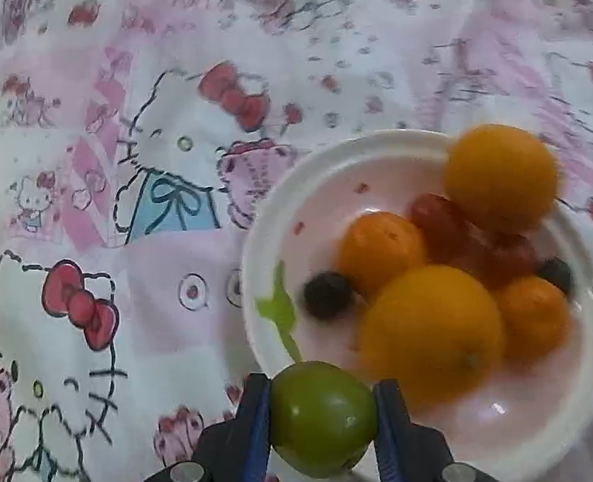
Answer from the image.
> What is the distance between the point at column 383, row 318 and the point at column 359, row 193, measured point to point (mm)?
About 94 millimetres.
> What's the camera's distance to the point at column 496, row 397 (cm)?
About 19.6 centimetres.
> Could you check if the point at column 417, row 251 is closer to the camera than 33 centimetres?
Yes.
